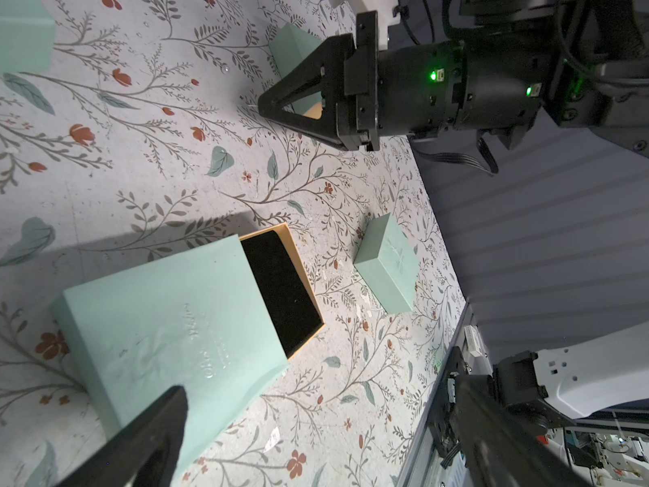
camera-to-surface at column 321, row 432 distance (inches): 9
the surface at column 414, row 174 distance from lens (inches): 25
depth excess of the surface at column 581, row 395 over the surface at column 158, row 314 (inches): 7
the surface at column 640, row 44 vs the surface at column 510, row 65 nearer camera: surface at column 640, row 44
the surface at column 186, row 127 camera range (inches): 8
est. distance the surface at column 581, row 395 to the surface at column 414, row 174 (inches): 18
